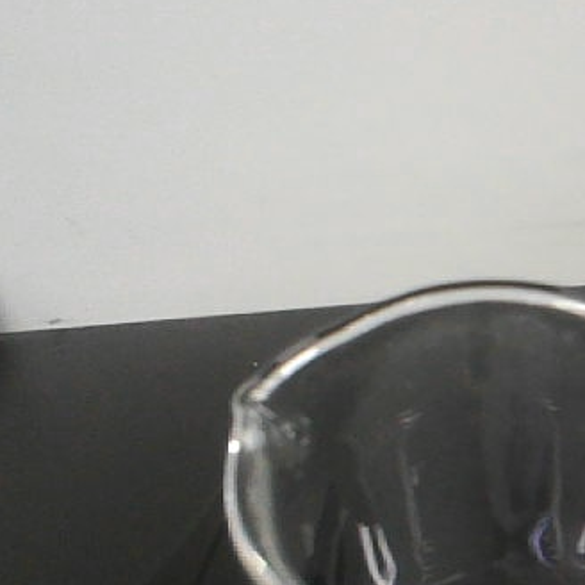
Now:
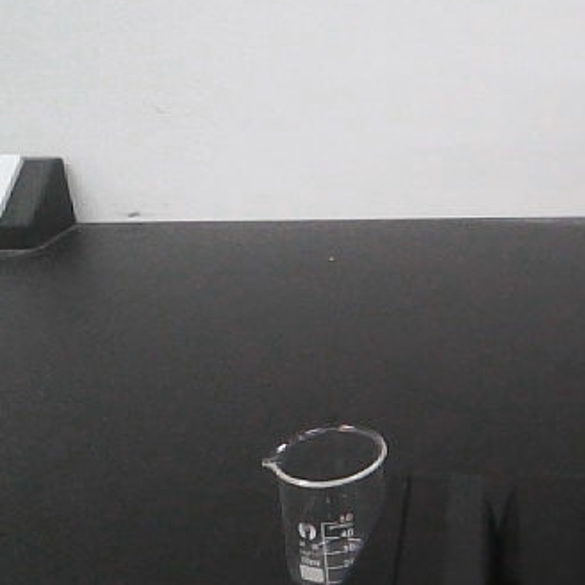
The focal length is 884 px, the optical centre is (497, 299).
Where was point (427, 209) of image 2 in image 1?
[346, 296]
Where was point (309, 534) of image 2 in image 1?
out of view
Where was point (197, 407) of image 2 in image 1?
[138, 557]
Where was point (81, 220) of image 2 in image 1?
[1, 331]
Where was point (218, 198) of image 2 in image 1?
[139, 300]
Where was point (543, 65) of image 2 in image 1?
[446, 160]
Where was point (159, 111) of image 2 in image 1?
[74, 224]
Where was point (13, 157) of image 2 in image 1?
out of view
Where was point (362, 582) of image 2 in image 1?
on the gripper
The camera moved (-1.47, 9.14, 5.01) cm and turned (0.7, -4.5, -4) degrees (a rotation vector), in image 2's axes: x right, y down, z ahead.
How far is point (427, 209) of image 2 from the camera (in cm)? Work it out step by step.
Match in image 1: (346, 296)
Lens distortion: small
With the camera's turn undone = (346, 296) rotated by (-0.7, 4.5, 4) degrees = (417, 299)
Parallax in y = 299 - 209 = 90 px
Pixels from centre = 299 - 299 = 0 px
Depth = (focal length * move down - pixels from centre * move ahead) / parallax = (884 * 9.14 - 0 * 5.01) / 90 = (8079.76 - 0) / 90 = 8079.76 / 90 = 89.8 cm
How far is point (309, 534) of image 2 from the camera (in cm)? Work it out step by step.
Match in image 1: out of view, so can't triangulate
Depth by eye ~ 37.5 cm
